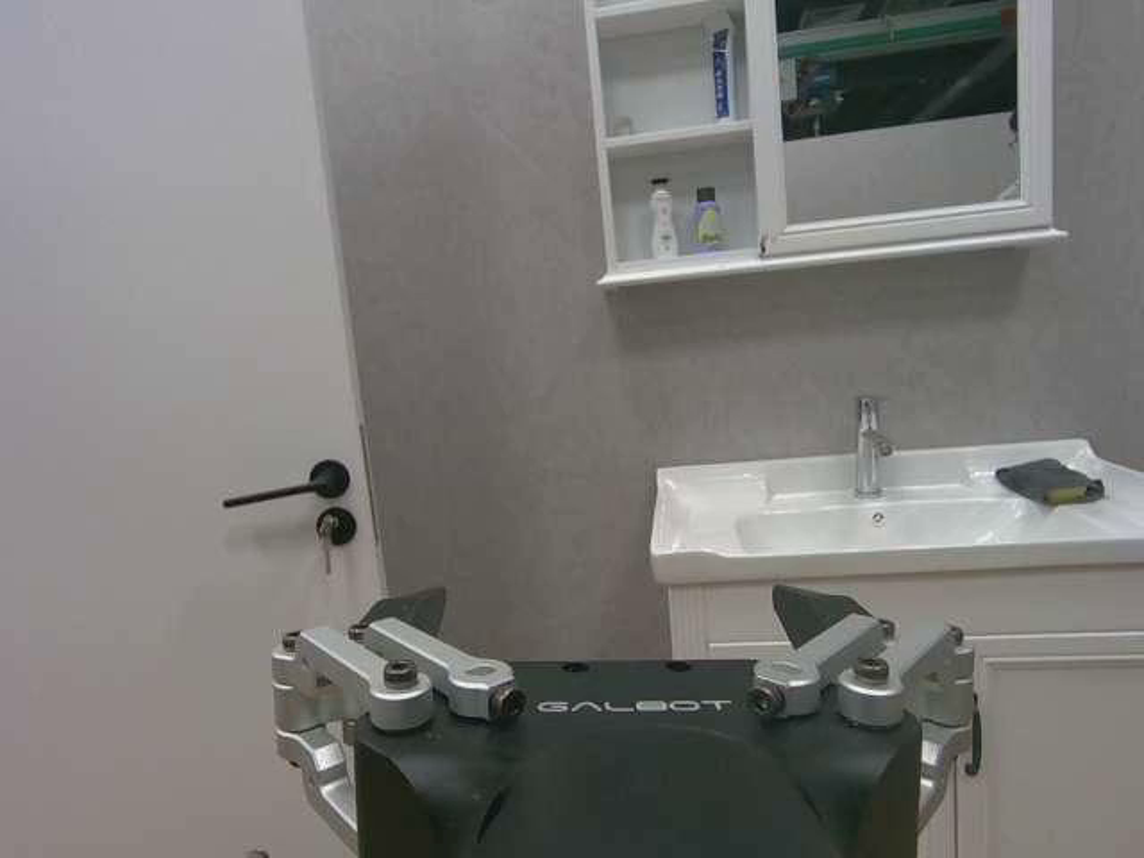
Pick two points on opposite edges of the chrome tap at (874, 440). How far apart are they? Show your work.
Real size ≈ 18.3 cm
Edges: (873, 496), (875, 397)
Size in pixels = √((875 - 873)² + (496 - 397)²) = 99 px
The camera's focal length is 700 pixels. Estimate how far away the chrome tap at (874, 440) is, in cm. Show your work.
Distance = focal length × real size / size in pixels = 700 × 18.3 / 99 = 129.4 cm
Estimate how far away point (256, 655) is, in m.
0.92
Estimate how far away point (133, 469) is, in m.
0.91
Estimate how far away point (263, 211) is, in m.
0.87
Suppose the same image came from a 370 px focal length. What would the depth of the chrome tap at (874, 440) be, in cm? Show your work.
Distance = focal length × real size / size in pixels = 370 × 18.3 / 99 = 68.4 cm
